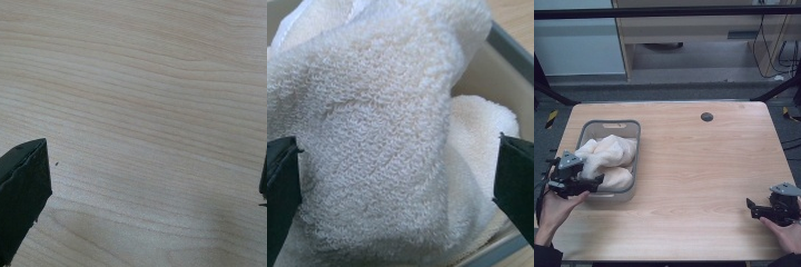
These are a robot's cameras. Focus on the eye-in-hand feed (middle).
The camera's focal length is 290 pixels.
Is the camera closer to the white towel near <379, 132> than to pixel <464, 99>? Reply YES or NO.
YES

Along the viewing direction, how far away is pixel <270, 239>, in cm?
~6.6 centimeters

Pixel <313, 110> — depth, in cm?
~9.3 centimeters

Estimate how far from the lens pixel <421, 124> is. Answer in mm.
~83 millimeters

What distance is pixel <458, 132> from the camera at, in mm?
~167 millimeters

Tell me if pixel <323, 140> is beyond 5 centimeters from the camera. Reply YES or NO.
YES

